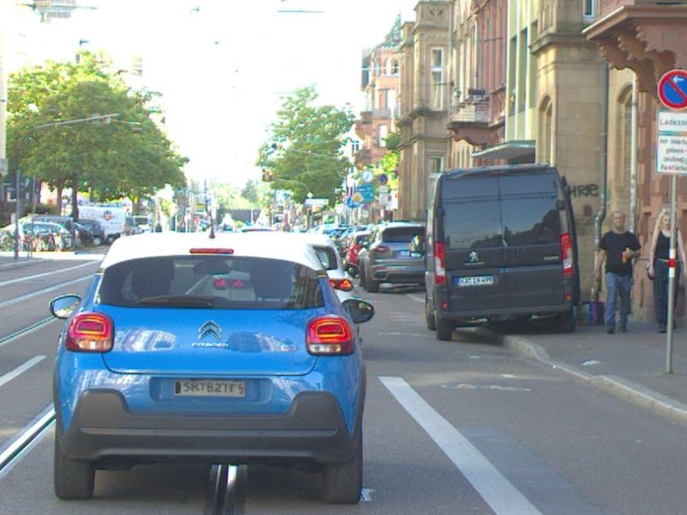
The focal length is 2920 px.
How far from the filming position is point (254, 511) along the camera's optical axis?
618 inches

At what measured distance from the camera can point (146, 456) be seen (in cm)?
1513

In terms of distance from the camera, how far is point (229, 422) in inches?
596

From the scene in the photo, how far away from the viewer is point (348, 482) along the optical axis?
1566 cm

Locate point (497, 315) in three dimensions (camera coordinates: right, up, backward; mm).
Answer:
(2234, -829, -42397)

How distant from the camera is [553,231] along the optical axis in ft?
139

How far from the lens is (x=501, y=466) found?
19.0 metres

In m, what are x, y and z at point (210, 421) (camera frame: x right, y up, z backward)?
(-0.69, -0.85, -15.14)

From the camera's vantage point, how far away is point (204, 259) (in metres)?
15.6

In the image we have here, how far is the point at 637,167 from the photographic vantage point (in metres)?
54.6

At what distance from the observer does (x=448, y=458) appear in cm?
1946
